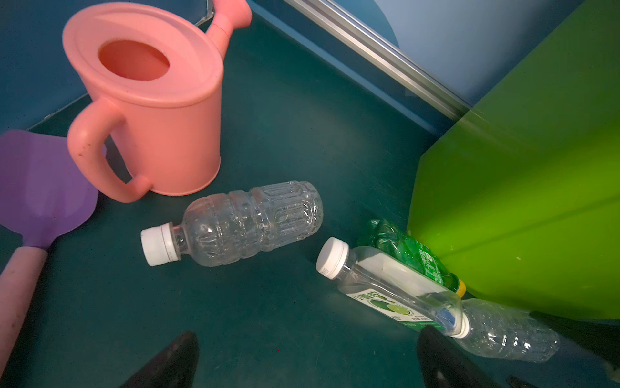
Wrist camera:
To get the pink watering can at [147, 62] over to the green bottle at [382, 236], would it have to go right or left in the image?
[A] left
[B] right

[B] right

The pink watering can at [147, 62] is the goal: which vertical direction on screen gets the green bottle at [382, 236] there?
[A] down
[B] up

[B] up

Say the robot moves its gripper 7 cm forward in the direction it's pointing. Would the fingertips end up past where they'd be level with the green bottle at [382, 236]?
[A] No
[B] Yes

[A] No

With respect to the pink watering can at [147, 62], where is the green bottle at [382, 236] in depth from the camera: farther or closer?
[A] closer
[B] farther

[B] farther

